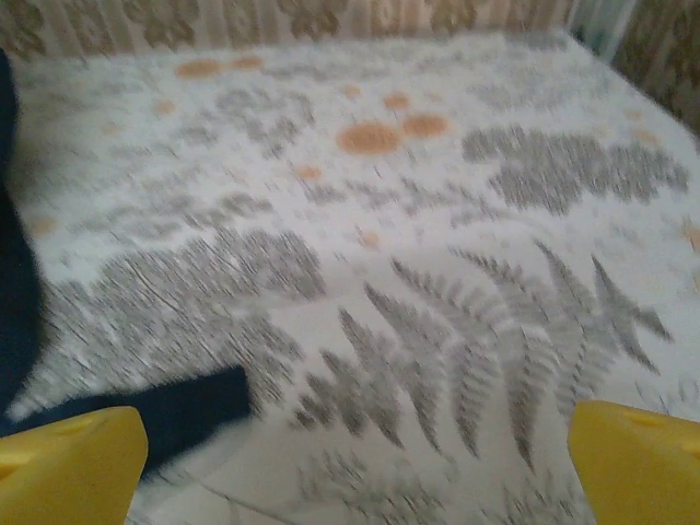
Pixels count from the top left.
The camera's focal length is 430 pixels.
Q1. The surface at (546,155) is how far from the camera? Tell me briefly.
A1. Approximately 26.3 cm.

Q2. Find the distance between the surface at (558,287) and the camera. Answer in a sentence.
A2. I'd estimate 19.3 cm.

Q3. The surface at (143,319) — depth? Tell me briefly.
A3. 18.3 cm from the camera.

Q4. Say the depth of the surface at (338,287). Tell me briefly.
A4. 19.4 cm.

Q5. Which one is closer up, the surface at (35,128) or the surface at (140,221)? Tell me briefly.
A5. the surface at (140,221)

